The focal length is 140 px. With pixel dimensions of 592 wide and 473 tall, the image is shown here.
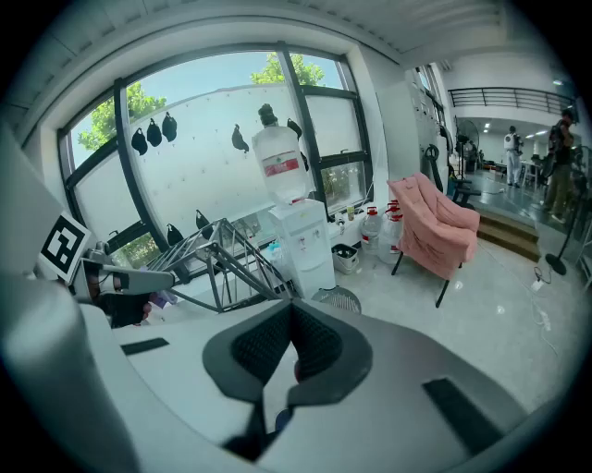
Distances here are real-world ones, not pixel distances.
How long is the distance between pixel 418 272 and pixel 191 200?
2.177 m

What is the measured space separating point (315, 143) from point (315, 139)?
0.138ft

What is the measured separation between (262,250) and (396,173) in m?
1.762

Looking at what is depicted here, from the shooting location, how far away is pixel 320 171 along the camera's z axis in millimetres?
1386

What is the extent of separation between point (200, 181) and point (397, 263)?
1915mm

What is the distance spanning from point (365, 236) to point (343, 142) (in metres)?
1.120

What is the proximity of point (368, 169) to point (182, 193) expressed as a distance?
2.175m

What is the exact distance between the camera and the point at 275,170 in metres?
0.695

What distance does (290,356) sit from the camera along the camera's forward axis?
763 millimetres

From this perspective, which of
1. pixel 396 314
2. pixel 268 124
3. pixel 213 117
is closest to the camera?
pixel 268 124

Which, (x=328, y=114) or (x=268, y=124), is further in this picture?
(x=328, y=114)

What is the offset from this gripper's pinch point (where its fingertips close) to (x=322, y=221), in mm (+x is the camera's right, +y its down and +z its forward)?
(184, -119, 738)

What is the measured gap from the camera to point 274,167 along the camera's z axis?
690mm

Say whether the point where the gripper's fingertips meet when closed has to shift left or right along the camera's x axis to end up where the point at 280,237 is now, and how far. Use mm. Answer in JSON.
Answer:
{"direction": "left", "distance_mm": 80}

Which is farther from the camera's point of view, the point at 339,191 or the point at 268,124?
the point at 339,191

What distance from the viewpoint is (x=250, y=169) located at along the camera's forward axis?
3.930ft

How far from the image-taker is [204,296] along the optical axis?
104.0 centimetres

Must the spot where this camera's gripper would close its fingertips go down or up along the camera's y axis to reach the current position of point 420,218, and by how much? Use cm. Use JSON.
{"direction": "up", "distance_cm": 13.9}

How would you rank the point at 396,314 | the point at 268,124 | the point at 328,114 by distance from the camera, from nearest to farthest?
the point at 268,124
the point at 396,314
the point at 328,114

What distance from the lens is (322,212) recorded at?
32.31 inches

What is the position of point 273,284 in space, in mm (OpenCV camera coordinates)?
(-190, 489, 1241)

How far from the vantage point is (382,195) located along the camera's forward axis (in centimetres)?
164.1

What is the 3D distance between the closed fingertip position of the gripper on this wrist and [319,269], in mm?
896

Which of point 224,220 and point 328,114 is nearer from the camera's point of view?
point 224,220

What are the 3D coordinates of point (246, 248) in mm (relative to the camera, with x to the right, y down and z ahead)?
(-340, 117, 966)

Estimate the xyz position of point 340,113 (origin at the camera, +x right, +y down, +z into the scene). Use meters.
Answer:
(0.553, -1.393, 1.282)

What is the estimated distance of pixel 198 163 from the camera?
3.285 feet
